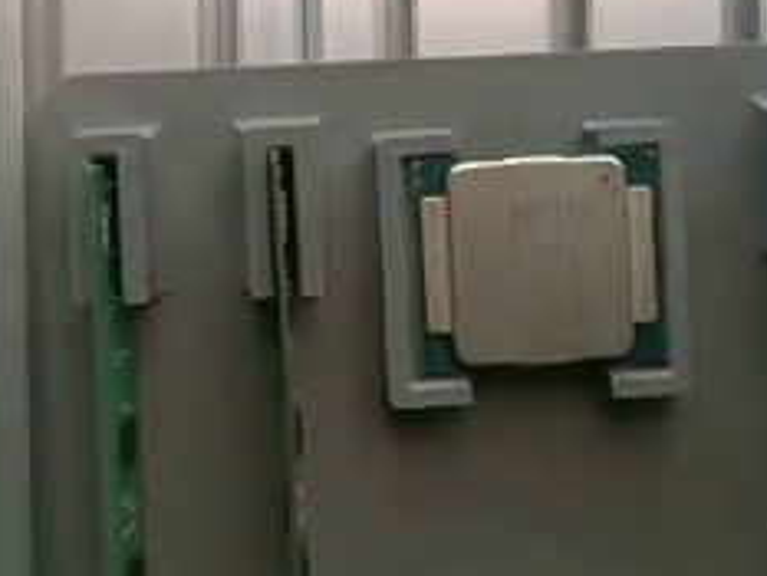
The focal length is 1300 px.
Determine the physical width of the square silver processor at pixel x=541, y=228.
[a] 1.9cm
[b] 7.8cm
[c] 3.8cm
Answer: [c]
